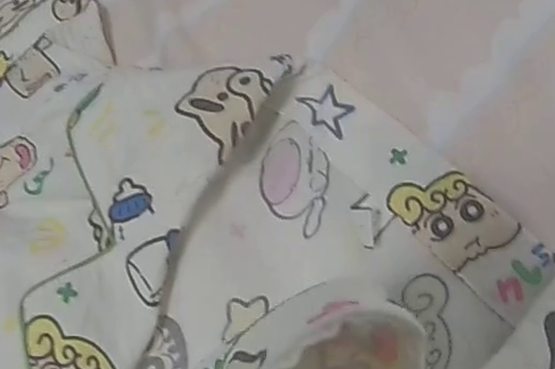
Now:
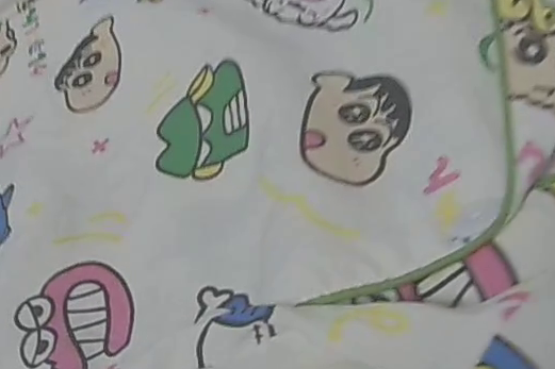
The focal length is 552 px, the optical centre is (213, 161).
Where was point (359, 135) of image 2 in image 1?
out of view
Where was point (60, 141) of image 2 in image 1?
out of view
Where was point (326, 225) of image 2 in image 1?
out of view
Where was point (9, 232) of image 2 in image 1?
out of view
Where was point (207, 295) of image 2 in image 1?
out of view
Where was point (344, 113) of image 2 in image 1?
out of view
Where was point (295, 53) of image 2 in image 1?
out of view
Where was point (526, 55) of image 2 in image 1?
out of view
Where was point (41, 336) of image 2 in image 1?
out of view
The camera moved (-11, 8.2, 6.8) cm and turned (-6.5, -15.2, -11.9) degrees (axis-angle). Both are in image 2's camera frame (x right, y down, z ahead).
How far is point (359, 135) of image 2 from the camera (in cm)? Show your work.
Match in image 1: out of view, so can't triangulate
Depth by eye ≈ 17.1 cm
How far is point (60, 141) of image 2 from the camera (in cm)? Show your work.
Match in image 1: out of view, so can't triangulate
Depth by eye ≈ 24.2 cm
